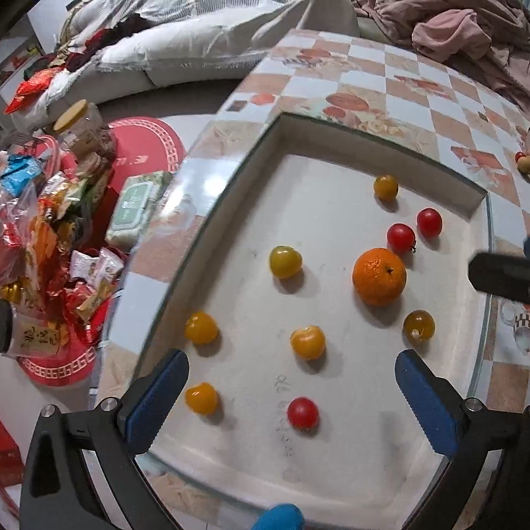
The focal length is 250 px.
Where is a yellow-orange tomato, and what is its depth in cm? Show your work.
Location: (308, 341)
Edge pixels: (292, 348), (325, 337)
Apparent span = sqrt((325 - 292)^2 + (348 - 337)^2) = 35 px
Physical span: about 2.1 cm
Distance from the camera = focal length * physical span / apparent span = 250 * 2.1 / 35 = 15.0 cm
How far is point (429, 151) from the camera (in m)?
0.226
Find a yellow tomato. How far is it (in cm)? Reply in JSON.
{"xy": [202, 398], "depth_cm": 13.7}
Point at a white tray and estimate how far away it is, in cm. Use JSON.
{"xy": [369, 464], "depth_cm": 13.7}
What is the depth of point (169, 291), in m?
0.144
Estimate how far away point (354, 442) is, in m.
0.143
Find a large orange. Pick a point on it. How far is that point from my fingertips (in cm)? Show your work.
Where the fingertips would meet: pixel (291, 343), depth: about 13.1 cm
Large orange: pixel (378, 273), depth: about 14.7 cm
Ahead = object depth - fingertip depth = 14.7 - 13.1 = 1.6 cm
Right of the fingertips: about 5.3 cm
Down from the fingertips: about -3.8 cm
Total distance = sqrt(ahead^2 + right^2 + down^2) = sqrt(1.6^2 + 5.3^2 + (-3.8)^2) = 6.7 cm
